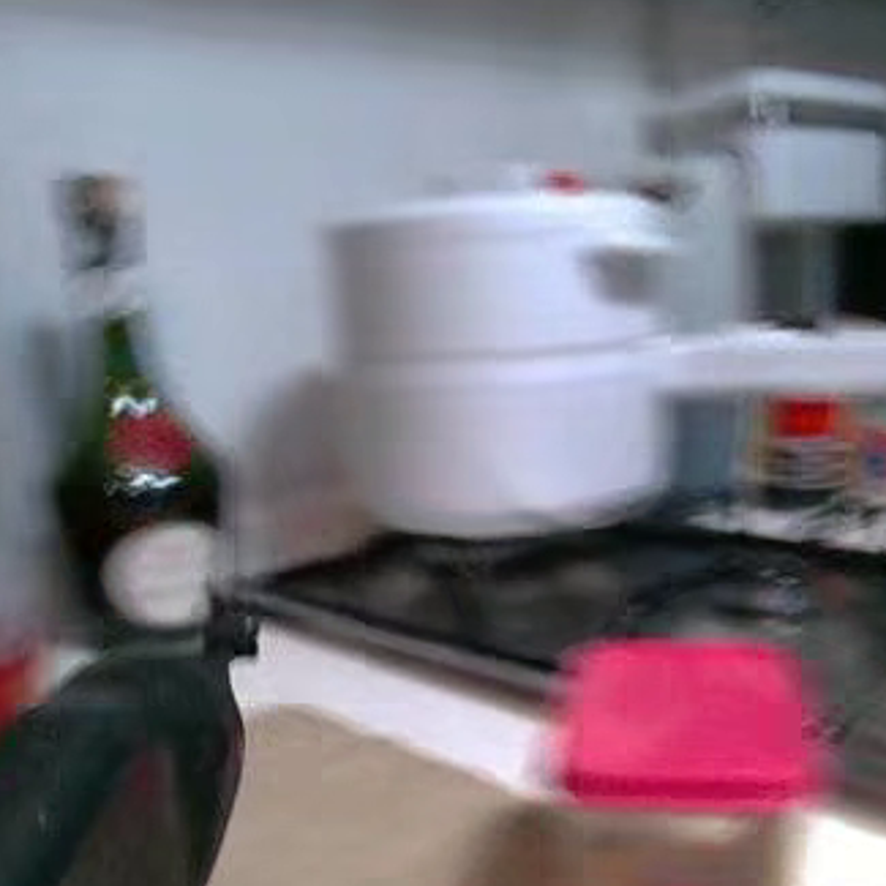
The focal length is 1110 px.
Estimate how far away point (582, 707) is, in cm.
29.1
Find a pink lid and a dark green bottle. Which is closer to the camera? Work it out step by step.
Pink lid: at (669, 723), depth ≈ 28.1 cm
Dark green bottle: at (143, 483), depth ≈ 56.9 cm
Compare the depths: 28.1 < 56.9
Closer: pink lid
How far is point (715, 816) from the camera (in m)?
0.258
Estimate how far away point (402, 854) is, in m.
0.361
